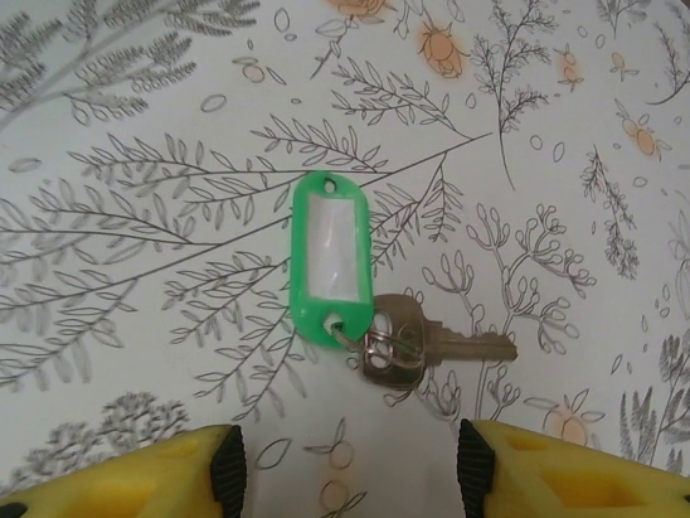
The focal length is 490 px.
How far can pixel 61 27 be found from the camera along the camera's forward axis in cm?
12.0

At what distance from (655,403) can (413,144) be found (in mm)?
121

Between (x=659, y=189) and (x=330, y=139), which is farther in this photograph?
(x=659, y=189)

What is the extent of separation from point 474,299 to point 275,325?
6.2 cm

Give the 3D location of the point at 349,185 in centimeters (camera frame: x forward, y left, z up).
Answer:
(14.0, -0.1, 2.1)

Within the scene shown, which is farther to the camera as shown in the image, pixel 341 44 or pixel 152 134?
pixel 341 44

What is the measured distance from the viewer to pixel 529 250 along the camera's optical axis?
16.4 cm

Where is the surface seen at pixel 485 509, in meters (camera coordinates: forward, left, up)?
(0.078, -0.023, -0.040)

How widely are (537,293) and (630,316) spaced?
4.4cm

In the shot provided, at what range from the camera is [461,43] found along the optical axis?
182mm

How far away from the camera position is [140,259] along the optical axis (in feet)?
0.364

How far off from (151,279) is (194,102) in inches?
1.94

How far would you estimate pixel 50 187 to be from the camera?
0.108 m

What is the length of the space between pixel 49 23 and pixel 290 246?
0.263 feet

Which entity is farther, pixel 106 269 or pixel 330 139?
pixel 330 139

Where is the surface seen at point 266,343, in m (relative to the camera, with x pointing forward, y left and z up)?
(0.117, 0.019, -0.020)

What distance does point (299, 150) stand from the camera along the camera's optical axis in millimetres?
138

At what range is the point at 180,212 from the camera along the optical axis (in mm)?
118

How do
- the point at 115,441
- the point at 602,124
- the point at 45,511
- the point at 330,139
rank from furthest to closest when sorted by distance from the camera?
the point at 602,124 > the point at 330,139 > the point at 115,441 > the point at 45,511

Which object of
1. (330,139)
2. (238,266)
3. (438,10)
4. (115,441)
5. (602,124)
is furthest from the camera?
(602,124)

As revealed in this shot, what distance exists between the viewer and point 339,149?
14.4 cm

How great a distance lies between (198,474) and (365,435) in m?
0.057

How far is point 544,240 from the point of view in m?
0.168
